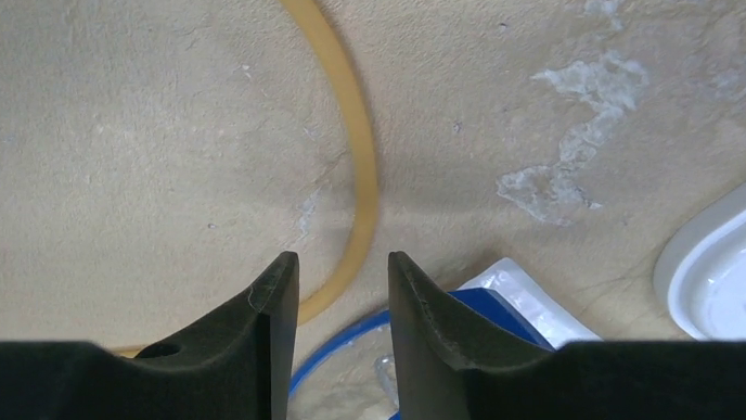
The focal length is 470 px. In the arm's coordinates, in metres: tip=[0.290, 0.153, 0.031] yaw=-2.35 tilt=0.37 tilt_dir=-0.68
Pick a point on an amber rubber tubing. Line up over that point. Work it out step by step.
Amber rubber tubing: pixel (367, 211)
Going straight down, the gripper lands at: (346, 224)
Error right in the image ~ 0.007 m
Error up in the image ~ 0.006 m
Image right, in the arm's axes = (cos(yaw), sin(yaw)) = (cos(-2.35), sin(-2.35)) = (-0.703, -0.711)
Image up, in the arm's axes = (-sin(yaw), cos(yaw)) = (0.711, -0.703)
Move = error right * image right + error up * image up = 0.007 * (-0.703, -0.711) + 0.006 * (0.711, -0.703) = (-0.001, -0.009) m
Target = tip + move = (0.290, 0.153) + (-0.001, -0.009) = (0.289, 0.144) m
Distance to move = sqrt((-0.001)**2 + (-0.009)**2) = 0.009 m
Already lined up (within 0.02 m)? 0.009 < 0.02, so yes
